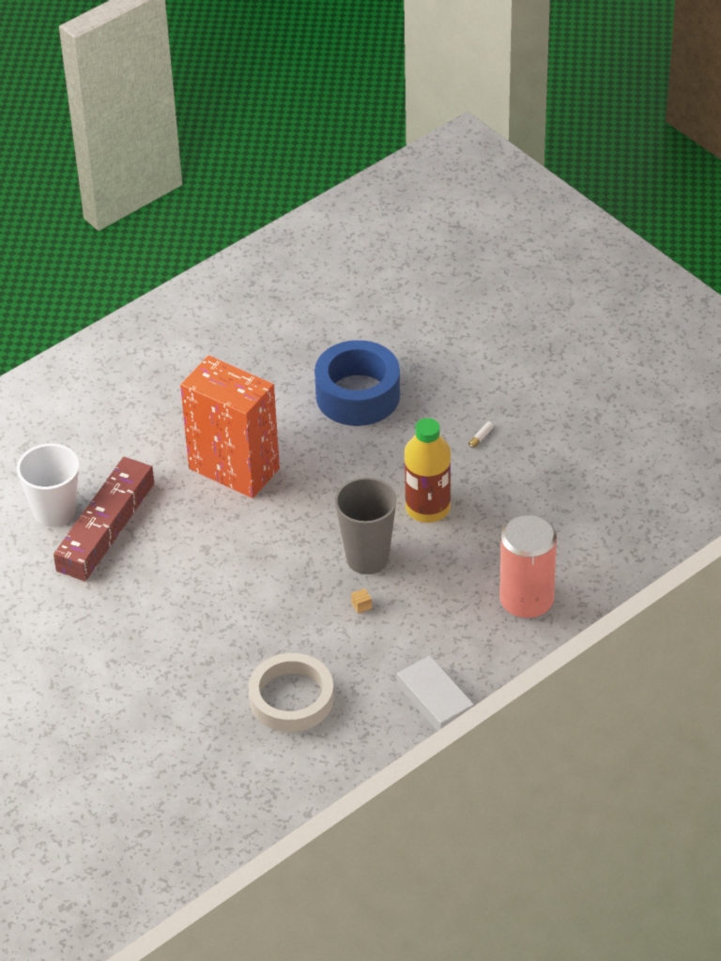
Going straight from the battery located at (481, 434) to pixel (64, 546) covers 0.6 m.
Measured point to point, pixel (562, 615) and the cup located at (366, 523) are 0.3 m apart.
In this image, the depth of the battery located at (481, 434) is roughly 3.5 m.
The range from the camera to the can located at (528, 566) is 3.3 m.
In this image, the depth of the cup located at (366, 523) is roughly 3.3 m.
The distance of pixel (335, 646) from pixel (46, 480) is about 0.4 m.
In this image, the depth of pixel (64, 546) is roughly 3.4 m.
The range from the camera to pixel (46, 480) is 3.5 m.
